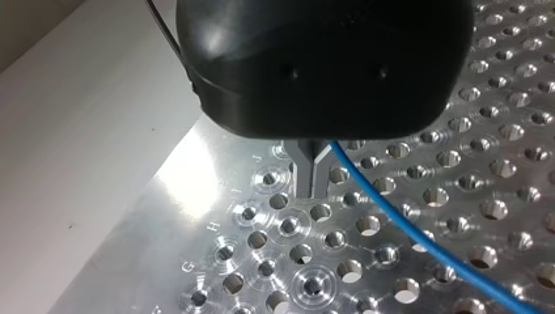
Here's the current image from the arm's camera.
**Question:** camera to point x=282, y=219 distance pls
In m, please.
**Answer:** 0.168 meters

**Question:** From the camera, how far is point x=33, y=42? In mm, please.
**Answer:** 2031 millimeters

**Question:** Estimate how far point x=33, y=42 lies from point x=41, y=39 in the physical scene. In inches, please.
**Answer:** 2.2 inches

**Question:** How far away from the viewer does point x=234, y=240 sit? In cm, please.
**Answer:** 16.8 centimeters

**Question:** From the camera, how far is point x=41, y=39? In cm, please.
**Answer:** 207.8 centimeters

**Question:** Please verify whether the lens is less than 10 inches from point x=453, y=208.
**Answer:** yes

